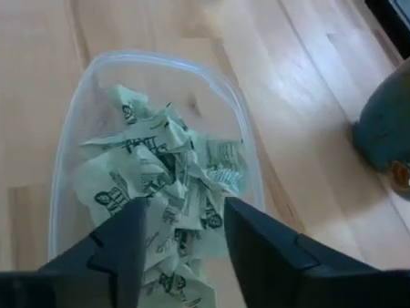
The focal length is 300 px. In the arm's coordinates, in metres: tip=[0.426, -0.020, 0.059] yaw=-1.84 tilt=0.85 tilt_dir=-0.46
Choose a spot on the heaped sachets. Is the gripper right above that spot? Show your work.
Heaped sachets: pixel (161, 186)
Spot straight below the gripper: (168, 238)
Offset right in the image ≈ -0.006 m
Offset up in the image ≈ 0.022 m
Image right, in the arm's axes = (cos(yaw), sin(yaw)) = (cos(-1.84), sin(-1.84)) = (-0.266, -0.964)
Image up, in the arm's axes = (-sin(yaw), cos(yaw)) = (0.964, -0.266)
Move = offset right × image right + offset up × image up = -0.006 × (-0.266, -0.964) + 0.022 × (0.964, -0.266) = (0.023, 0.000) m
Goal = tip + move = (0.426, -0.020) + (0.023, 0.000) = (0.449, -0.020) m
Length of the move = √(0.023² + 0.000²) = 0.023 m
Lined up (within 0.02 m)? 0.023 ≥ 0.02, so no
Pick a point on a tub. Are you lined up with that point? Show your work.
Tub: pixel (70, 137)
Spot straight below the gripper: (168, 238)
Offset right in the image ≈ -0.056 m
Offset up in the image ≈ 0.064 m
Image right, in the arm's axes = (cos(yaw), sin(yaw)) = (cos(-1.84), sin(-1.84)) = (-0.266, -0.964)
Image up, in the arm's axes = (-sin(yaw), cos(yaw)) = (0.964, -0.266)
Move = offset right × image right + offset up × image up = -0.056 × (-0.266, -0.964) + 0.064 × (0.964, -0.266) = (0.077, 0.037) m
Goal = tip + move = (0.426, -0.020) + (0.077, 0.037) = (0.503, 0.017) m
Length of the move = √(0.077² + 0.037²) = 0.085 m
Lined up (within 0.02 m)? 0.085 ≥ 0.02, so no
